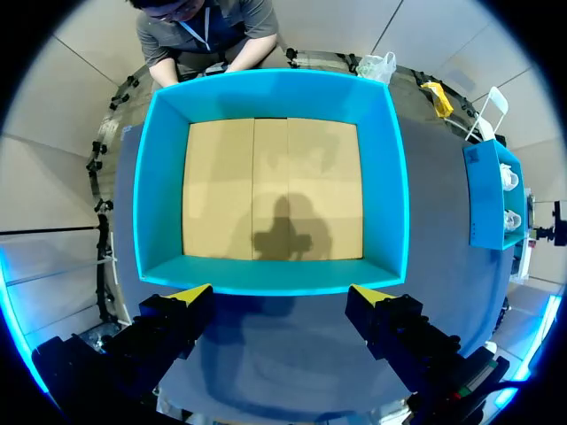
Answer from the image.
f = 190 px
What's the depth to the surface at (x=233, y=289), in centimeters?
approx. 20.3 centimeters
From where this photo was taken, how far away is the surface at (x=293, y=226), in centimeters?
approx. 33.9 centimeters
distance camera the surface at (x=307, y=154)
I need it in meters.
approx. 0.339 meters
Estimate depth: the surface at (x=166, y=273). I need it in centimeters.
approx. 22.3 centimeters
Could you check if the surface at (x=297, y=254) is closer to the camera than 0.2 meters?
no
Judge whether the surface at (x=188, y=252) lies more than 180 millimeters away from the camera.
yes
